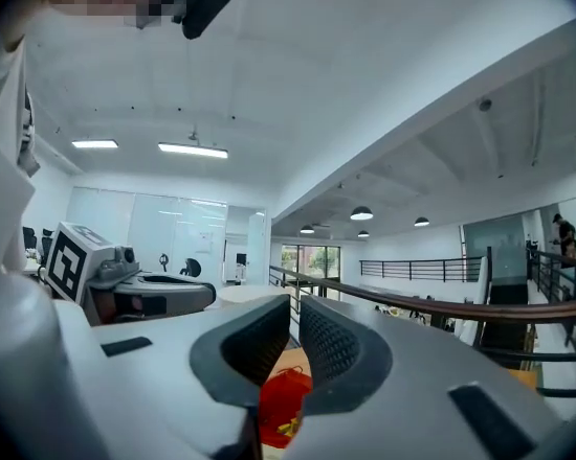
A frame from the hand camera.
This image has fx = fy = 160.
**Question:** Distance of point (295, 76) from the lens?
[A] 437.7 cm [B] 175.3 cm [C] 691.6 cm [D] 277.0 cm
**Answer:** B

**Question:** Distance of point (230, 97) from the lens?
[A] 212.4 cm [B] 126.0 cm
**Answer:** A

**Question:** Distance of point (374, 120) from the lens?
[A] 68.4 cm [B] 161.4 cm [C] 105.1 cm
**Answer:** C

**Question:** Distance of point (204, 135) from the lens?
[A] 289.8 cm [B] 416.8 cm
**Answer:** A

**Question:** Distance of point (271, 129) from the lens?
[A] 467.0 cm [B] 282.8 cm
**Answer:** B

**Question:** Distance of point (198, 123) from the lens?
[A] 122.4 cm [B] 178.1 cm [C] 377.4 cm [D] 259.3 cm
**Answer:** D

